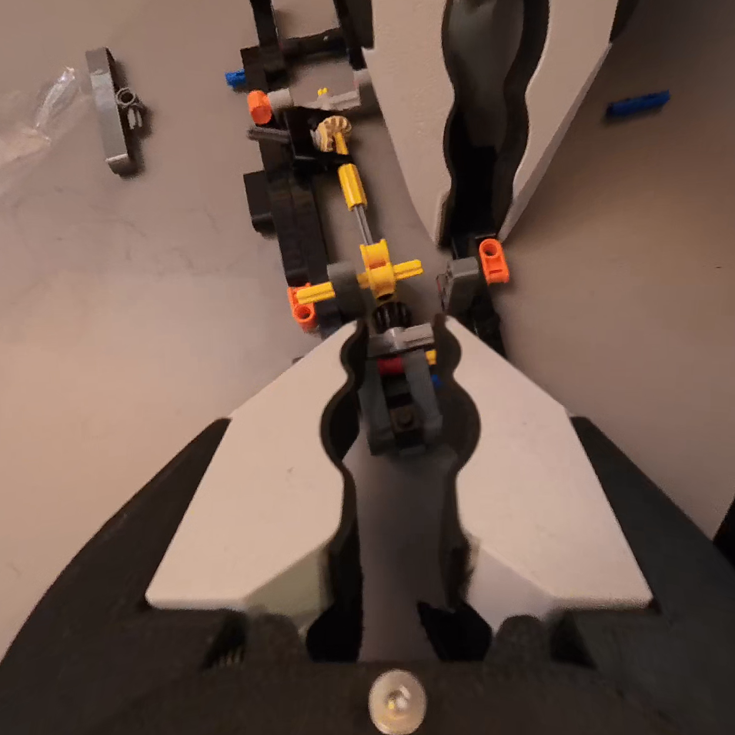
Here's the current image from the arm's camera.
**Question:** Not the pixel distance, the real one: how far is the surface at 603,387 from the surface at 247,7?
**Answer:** 21.1 cm

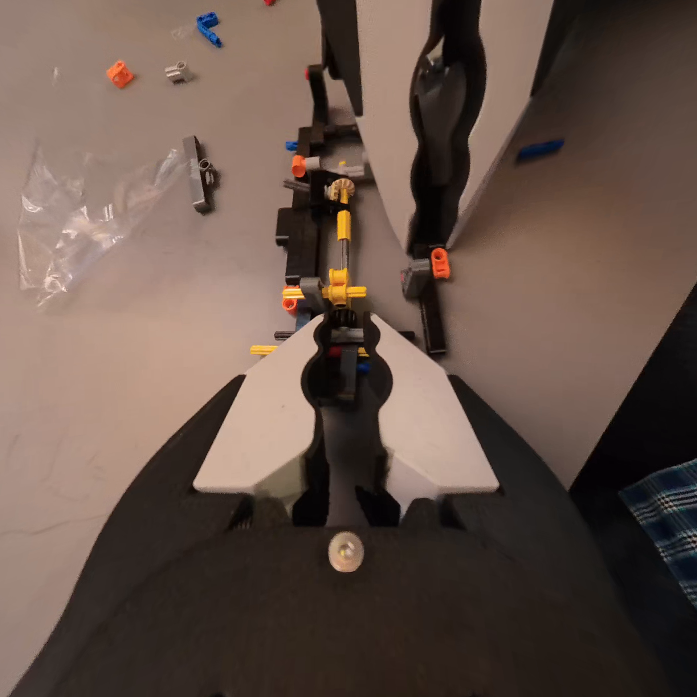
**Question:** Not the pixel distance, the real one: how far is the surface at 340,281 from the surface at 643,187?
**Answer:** 17.2 cm

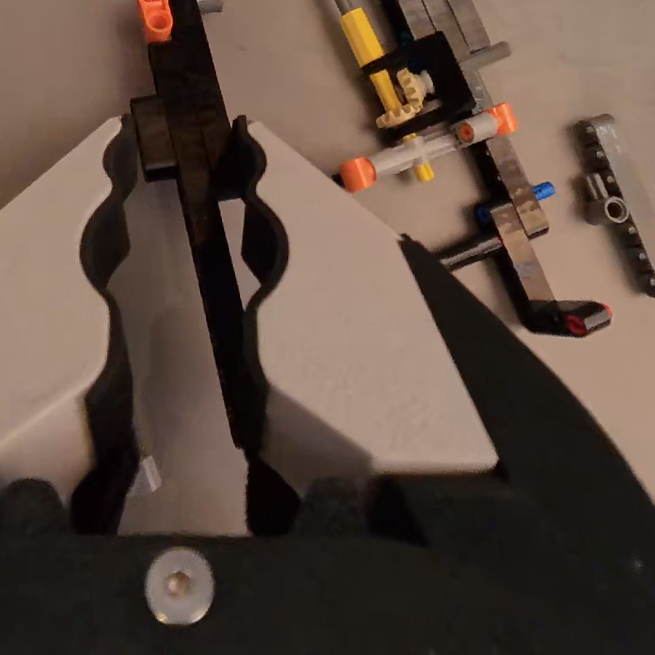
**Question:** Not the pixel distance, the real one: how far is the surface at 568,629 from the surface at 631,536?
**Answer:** 1.3 cm

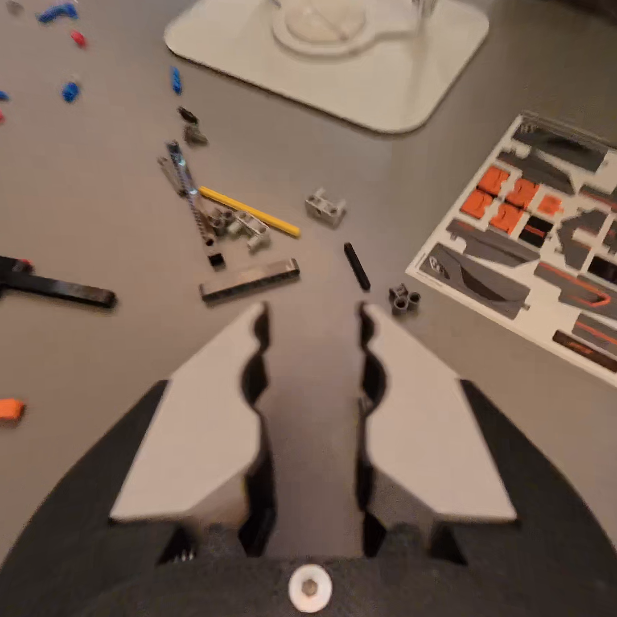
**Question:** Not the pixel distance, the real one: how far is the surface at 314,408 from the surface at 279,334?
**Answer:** 4.3 cm

